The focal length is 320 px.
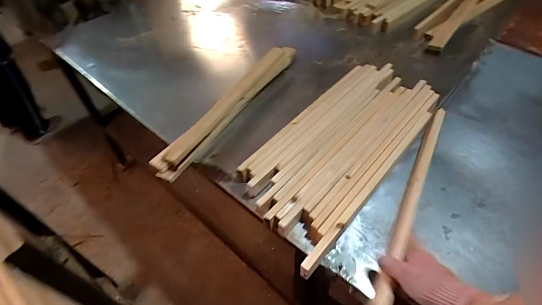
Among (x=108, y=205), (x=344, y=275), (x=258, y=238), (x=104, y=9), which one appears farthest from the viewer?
(x=104, y=9)

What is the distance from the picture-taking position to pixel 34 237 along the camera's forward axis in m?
0.877

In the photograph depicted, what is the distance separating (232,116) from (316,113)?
0.697ft

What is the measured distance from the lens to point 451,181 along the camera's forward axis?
673 mm

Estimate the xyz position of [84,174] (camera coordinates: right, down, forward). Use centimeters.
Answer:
(-91.3, 10.6, 158.8)

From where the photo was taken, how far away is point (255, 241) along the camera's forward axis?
138.4cm

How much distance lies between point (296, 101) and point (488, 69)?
520 mm

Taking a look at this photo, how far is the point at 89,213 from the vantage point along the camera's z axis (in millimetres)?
1531

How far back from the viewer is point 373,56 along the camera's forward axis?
1.025m

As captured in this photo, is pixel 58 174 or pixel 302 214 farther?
pixel 58 174

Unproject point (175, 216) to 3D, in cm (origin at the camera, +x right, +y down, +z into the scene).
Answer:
(-43.5, 29.2, 147.3)

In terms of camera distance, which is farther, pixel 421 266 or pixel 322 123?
pixel 322 123

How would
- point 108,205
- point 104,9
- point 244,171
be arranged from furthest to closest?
point 104,9
point 108,205
point 244,171

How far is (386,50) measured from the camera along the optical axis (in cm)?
105.0

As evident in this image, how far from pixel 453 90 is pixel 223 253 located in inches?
41.26

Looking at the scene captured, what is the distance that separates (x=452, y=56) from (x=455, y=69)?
63 millimetres

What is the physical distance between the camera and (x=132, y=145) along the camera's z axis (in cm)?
137.9

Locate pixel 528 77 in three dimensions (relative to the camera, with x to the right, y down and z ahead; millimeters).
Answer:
(669, -196, 844)

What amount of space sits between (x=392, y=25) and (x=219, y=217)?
95.3 centimetres

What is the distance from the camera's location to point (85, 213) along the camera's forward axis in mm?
1515

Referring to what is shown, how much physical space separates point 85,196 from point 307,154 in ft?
4.316

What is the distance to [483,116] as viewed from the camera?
802 millimetres

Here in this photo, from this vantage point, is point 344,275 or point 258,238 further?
point 258,238
